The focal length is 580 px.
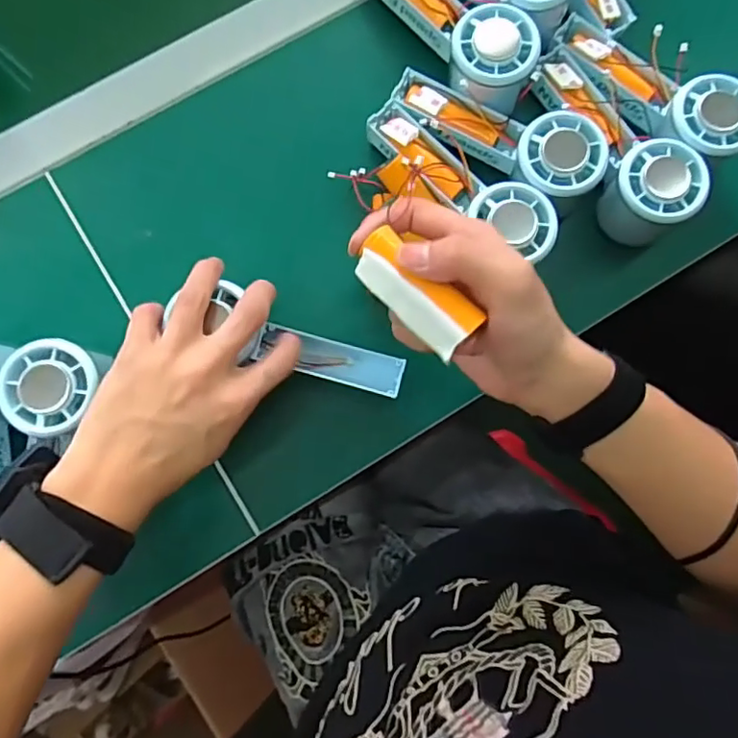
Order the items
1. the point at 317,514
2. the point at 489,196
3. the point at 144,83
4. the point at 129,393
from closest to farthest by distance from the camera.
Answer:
the point at 129,393 → the point at 489,196 → the point at 144,83 → the point at 317,514

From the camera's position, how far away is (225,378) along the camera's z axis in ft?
1.083

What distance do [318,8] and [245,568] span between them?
17.49 inches

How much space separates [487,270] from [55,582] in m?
0.246

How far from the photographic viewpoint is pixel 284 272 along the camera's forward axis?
459 millimetres

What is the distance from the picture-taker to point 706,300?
1.738ft

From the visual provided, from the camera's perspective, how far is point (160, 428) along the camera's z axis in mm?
316

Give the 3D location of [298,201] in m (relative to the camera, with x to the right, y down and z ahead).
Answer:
(-0.055, -0.131, 0.451)

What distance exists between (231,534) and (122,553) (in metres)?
0.105

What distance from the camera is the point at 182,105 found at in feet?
1.389

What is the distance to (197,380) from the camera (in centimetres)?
32.1

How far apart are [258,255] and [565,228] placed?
9.27 inches

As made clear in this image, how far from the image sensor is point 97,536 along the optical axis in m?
0.305

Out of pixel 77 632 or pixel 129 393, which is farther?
pixel 77 632

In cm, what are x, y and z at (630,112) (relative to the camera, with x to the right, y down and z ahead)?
(19.0, -18.6, 41.0)

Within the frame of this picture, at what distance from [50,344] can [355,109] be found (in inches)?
10.83

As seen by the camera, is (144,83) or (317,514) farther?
(317,514)

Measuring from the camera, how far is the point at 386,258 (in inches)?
11.15

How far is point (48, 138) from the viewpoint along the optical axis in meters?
0.417

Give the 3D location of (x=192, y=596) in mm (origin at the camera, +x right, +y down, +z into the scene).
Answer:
(-210, 270, 722)

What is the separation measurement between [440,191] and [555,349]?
0.516ft

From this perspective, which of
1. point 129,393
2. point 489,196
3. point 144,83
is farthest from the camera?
point 144,83

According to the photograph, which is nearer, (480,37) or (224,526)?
(480,37)
